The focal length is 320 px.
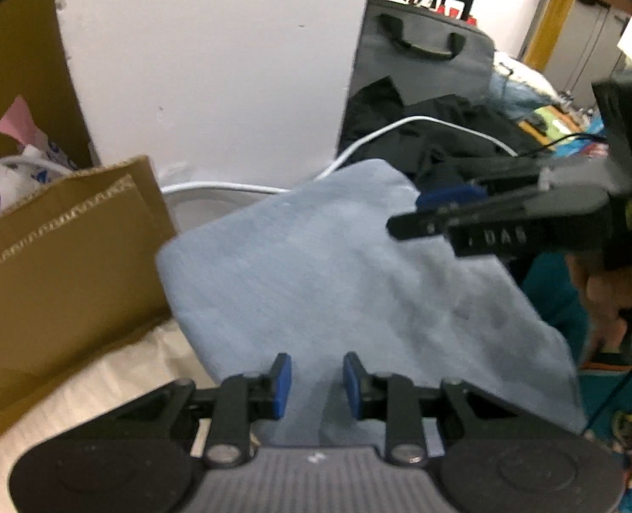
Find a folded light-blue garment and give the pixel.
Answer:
(341,276)

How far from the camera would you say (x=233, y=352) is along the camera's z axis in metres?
0.15

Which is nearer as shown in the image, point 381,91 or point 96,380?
point 96,380

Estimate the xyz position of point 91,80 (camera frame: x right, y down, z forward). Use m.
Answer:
(-0.135, -0.111, 0.131)

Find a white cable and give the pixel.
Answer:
[235,186]

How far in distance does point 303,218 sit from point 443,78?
44.2 centimetres

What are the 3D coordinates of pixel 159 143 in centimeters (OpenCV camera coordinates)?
(-11.7, -8.7, 20.4)

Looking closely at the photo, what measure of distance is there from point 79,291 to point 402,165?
39.4 cm

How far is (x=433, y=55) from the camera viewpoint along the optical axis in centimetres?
41.7

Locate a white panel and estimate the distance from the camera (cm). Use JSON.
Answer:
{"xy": [218, 85], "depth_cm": 20.5}

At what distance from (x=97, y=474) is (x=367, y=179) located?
25.4cm

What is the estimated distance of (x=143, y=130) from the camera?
0.19 m

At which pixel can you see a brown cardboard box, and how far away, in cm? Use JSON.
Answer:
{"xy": [65, 251], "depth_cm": 15.7}

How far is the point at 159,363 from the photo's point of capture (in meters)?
0.26

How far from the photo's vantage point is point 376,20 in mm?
374

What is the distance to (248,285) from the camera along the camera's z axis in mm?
174

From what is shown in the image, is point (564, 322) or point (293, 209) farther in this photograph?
point (564, 322)

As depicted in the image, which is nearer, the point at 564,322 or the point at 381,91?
the point at 564,322

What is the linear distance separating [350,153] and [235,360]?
0.31m

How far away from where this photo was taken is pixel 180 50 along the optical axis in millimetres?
164

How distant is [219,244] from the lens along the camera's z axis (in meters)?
0.18
